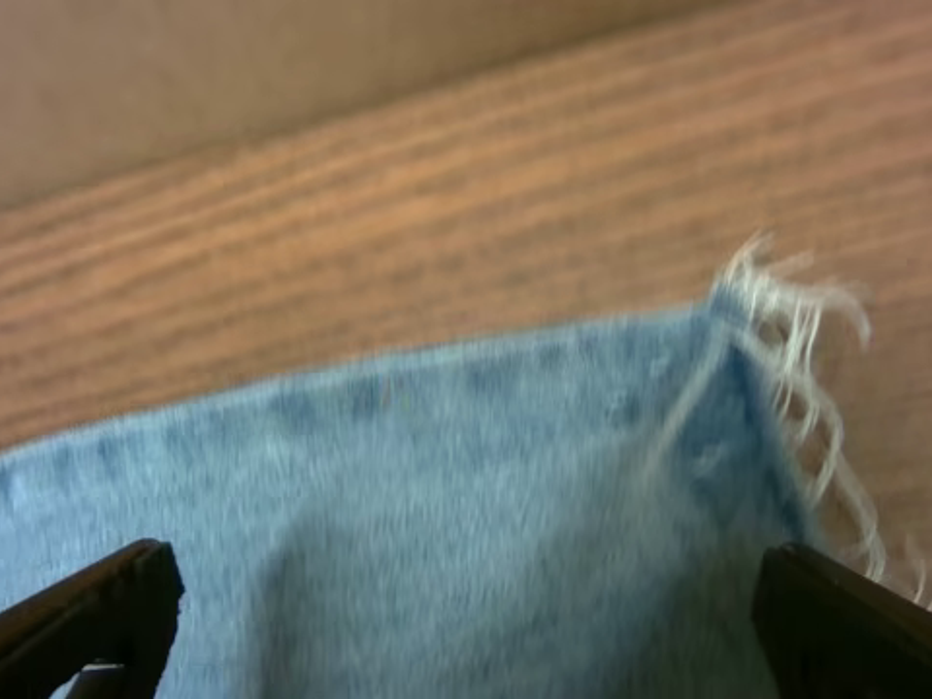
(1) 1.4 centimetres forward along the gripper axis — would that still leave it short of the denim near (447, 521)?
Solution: Yes.
